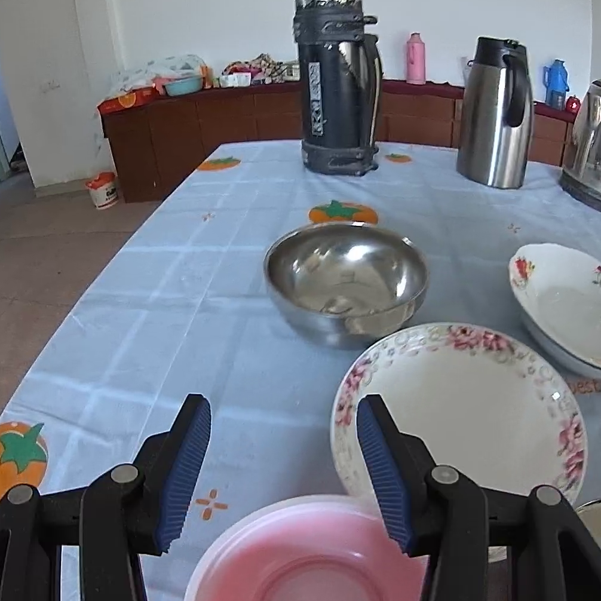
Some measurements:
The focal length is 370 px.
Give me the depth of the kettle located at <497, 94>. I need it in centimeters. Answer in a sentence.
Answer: The kettle located at <497, 94> lies at roughly 43.0 cm from the camera.
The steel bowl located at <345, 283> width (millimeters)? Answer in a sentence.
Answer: For the steel bowl located at <345, 283>, the width is 119 mm.
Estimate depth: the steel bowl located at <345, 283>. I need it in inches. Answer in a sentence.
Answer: In camera coordinates, the steel bowl located at <345, 283> has a depth of 11.7 in.
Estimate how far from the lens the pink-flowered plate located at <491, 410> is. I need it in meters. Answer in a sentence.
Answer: The pink-flowered plate located at <491, 410> is at a depth of 0.226 m.
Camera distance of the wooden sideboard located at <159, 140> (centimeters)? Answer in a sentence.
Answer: The camera is separated from the wooden sideboard located at <159, 140> by 232.1 cm.
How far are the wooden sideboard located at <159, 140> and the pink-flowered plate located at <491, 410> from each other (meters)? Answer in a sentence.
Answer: Measured in 3D, the distance from the wooden sideboard located at <159, 140> to the pink-flowered plate located at <491, 410> is 2.651 m.
